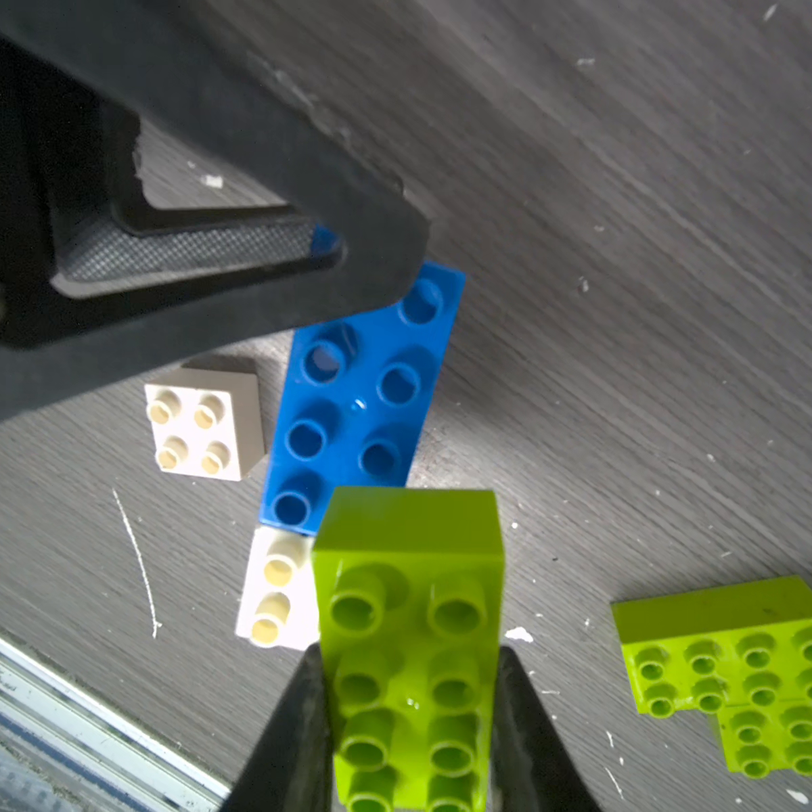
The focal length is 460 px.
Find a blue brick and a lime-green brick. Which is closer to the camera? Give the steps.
Blue brick: at (365, 362), depth: about 9.2 cm
Lime-green brick: at (406, 548), depth: about 7.0 cm
Compare the depths: 7.0 < 9.2
Closer: lime-green brick
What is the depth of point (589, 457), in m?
0.15
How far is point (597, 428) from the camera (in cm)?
15.0
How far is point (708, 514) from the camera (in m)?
0.15
